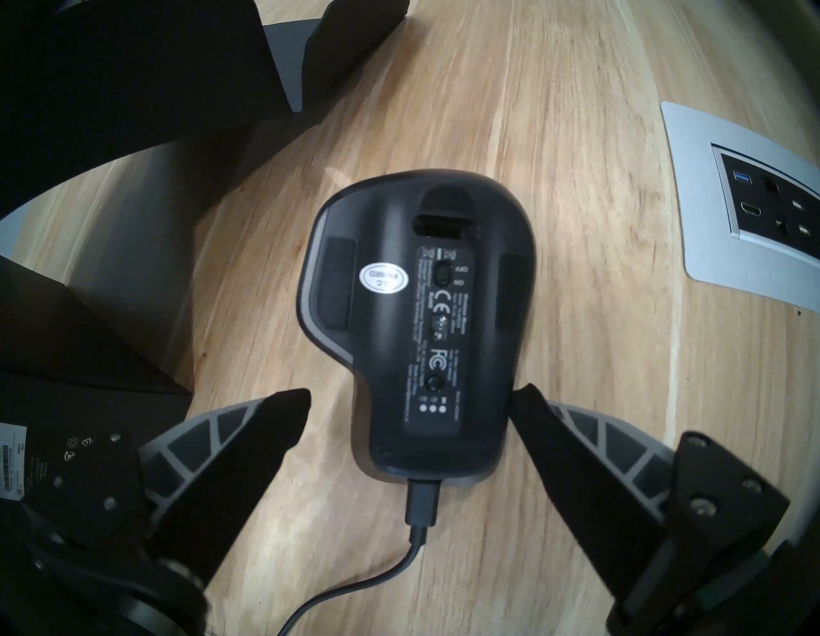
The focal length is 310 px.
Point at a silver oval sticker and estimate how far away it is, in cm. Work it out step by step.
Location: (382, 279)
Opposite edges: (358, 276), (408, 280)
Span in pixels = sqrt((408 - 358)**2 + (280 - 276)**2) = 50 px
Physical span ~ 1.7 cm
Depth = focal length * physical span / span in pixels = 310 * 1.7 / 50 = 10.5 cm
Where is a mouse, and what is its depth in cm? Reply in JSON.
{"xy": [416, 324], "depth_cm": 10.1}
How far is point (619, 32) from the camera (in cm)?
17.6
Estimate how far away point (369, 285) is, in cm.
10.2
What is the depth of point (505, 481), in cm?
12.1
